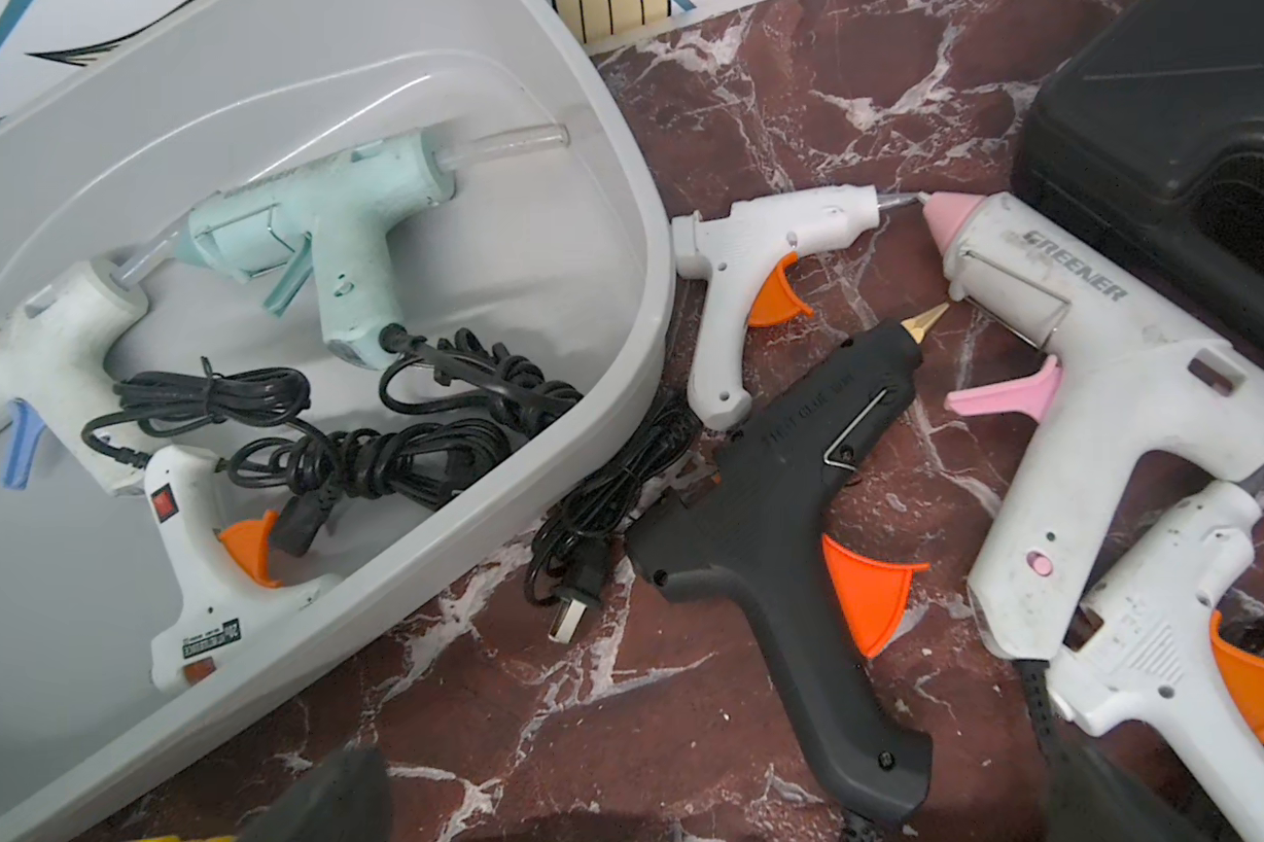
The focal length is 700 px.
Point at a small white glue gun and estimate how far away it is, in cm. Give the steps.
Position in the image: (738, 249)
Edge pixels: (690, 215), (809, 309)
Apparent span = sqrt((809 - 690)^2 + (309 - 215)^2) = 152 px
Actual span ≈ 7.5 cm
Depth = focal length * actual span / apparent span = 700 * 7.5 / 152 = 34.5 cm
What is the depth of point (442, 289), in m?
0.380
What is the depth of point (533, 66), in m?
0.364
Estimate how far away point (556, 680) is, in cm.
30.5
